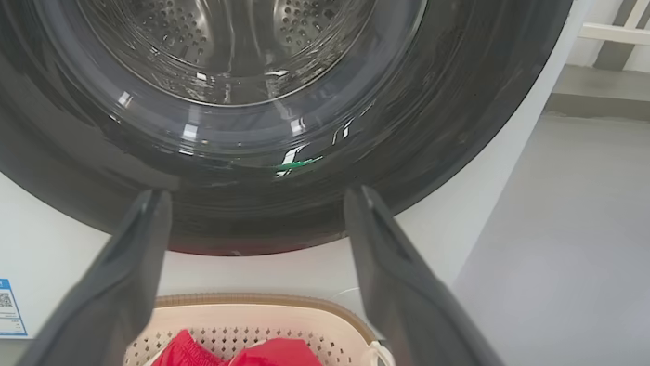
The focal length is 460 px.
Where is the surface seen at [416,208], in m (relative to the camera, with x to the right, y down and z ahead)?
(0.101, 0.028, 0.526)

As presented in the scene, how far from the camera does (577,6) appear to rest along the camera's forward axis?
15.83 inches

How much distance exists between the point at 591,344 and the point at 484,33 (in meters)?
0.666

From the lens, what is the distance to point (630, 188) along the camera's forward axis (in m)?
1.304

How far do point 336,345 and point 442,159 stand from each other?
0.827 feet

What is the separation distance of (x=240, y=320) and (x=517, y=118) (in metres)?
0.378

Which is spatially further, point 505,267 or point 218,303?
point 505,267

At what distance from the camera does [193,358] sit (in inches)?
19.03

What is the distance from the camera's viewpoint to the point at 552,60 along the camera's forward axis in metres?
0.434

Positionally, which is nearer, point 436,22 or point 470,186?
point 436,22

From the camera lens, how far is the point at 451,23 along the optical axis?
0.371 metres

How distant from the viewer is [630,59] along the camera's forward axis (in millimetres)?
1633

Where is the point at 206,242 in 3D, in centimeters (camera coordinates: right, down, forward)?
(-12.1, 6.1, 45.1)

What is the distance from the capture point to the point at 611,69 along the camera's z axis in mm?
1636

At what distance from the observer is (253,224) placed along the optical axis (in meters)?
0.451

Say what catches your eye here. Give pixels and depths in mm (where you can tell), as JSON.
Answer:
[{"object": "basket", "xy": [256, 323], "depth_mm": 552}, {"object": "perforated drum", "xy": [164, 7]}]

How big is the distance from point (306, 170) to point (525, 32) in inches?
8.50
